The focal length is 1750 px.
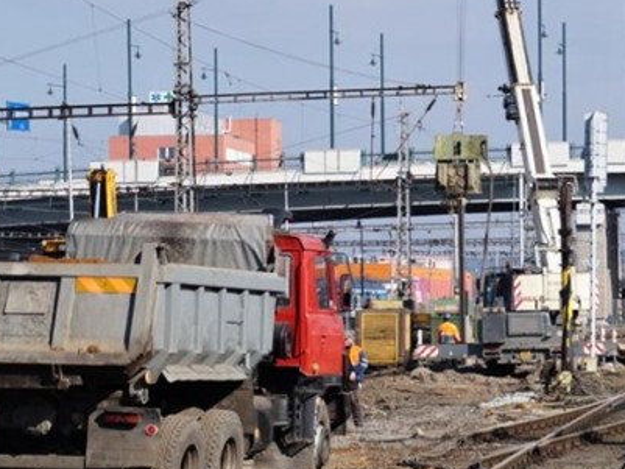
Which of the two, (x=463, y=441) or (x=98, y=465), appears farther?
(x=463, y=441)

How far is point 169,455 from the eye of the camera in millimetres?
15453

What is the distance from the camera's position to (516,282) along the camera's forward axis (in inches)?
2050

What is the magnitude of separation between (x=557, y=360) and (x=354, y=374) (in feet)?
82.5

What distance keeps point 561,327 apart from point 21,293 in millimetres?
31346

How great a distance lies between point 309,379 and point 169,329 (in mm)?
4225

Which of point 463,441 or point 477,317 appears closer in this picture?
point 463,441

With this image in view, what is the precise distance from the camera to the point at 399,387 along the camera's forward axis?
142 ft

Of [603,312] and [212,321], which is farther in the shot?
[603,312]

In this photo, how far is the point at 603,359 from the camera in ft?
175

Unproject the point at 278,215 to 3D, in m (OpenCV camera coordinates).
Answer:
(-0.40, -0.22, 20.40)

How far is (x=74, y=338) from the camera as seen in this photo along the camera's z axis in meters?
15.0

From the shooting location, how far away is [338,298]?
20.2 metres

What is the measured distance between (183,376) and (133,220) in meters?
3.33

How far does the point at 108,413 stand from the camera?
50.3 feet

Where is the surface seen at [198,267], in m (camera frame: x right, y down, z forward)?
(-1.05, 0.30, 16.15)

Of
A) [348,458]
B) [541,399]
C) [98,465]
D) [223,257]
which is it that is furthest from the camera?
[541,399]

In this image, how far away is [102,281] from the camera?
49.2 ft

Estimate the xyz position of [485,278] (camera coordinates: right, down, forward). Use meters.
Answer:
(5.93, 1.50, 59.88)

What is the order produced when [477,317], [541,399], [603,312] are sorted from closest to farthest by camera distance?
[541,399] < [477,317] < [603,312]

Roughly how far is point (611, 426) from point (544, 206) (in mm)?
23296

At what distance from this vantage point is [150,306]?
1481cm

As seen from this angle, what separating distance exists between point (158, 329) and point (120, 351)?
0.37 m
